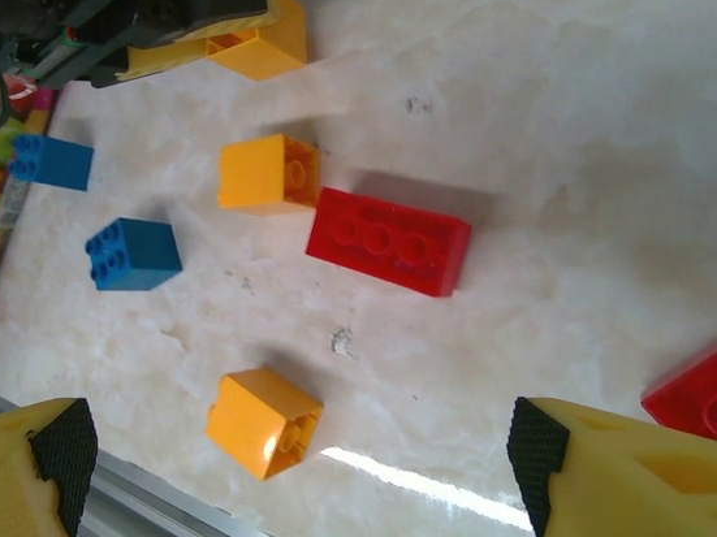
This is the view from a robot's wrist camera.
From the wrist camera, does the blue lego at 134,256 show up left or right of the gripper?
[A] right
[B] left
B
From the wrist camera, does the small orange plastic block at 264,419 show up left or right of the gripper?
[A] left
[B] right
A
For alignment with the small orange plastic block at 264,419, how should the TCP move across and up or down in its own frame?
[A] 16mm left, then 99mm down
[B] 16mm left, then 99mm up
A
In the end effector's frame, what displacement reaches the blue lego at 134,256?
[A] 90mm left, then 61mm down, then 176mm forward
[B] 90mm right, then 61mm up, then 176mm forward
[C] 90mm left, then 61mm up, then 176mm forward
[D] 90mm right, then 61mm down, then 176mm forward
A
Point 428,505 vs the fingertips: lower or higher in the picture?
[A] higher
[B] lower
B
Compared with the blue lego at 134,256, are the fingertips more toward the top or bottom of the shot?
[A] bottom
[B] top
A
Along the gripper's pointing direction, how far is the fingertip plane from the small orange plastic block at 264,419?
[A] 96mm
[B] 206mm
A
